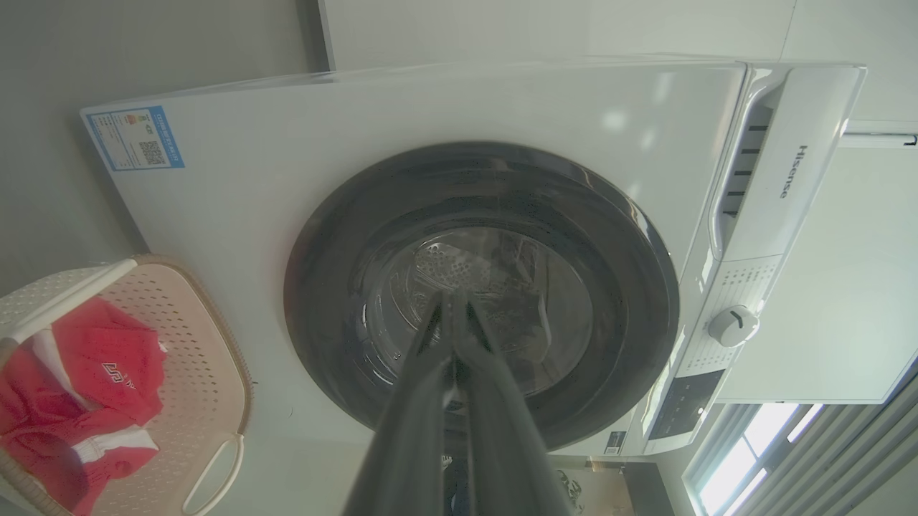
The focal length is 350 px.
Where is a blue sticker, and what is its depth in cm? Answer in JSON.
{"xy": [132, 131], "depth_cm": 39.1}
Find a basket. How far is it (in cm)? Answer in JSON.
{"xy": [145, 284], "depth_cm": 40.5}
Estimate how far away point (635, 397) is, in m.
0.471
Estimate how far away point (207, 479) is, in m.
0.443
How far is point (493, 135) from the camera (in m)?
0.348
